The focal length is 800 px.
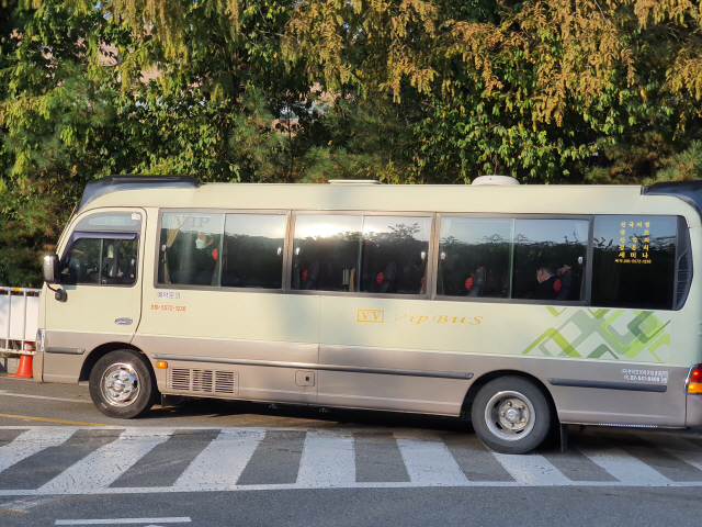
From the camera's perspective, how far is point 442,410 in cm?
827

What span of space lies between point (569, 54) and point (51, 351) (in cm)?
810

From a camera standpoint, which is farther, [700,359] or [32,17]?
[32,17]

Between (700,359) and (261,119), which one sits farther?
(261,119)

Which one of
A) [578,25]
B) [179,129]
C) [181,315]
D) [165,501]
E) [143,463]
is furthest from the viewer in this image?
[179,129]

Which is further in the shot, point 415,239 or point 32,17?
point 32,17

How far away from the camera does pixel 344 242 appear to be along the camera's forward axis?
8648mm

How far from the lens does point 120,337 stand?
9281mm

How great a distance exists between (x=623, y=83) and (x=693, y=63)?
105 centimetres

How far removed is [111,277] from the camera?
30.7 feet

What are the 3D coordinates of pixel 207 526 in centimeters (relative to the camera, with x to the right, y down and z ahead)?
(-99, 182, 556)

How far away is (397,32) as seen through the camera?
1170cm

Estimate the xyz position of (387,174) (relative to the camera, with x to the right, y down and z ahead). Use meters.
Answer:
(0.63, -1.52, 13.66)

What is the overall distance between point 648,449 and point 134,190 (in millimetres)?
6468

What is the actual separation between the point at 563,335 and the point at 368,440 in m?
2.32

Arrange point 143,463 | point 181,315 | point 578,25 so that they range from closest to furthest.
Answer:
point 143,463 < point 181,315 < point 578,25

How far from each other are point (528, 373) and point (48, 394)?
22.2ft

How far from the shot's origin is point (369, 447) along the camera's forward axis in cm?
818

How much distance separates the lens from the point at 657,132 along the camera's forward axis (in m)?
13.6

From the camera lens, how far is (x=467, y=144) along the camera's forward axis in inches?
518

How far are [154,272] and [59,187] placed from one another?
724 centimetres

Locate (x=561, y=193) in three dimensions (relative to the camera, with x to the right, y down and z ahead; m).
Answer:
(2.14, -0.71, 8.17)

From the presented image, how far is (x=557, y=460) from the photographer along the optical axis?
784 cm
